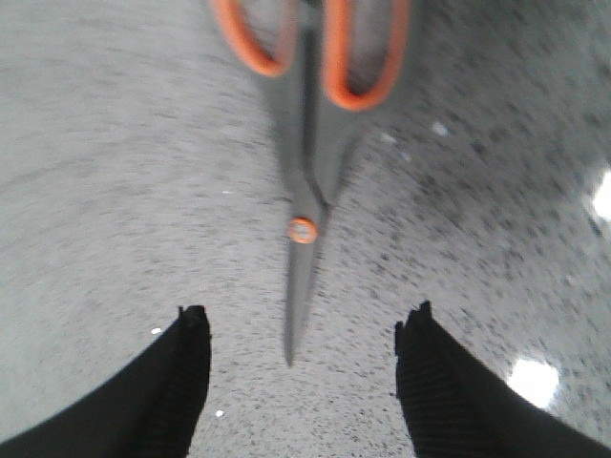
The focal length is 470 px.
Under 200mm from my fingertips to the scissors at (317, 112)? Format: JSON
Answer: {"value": true}
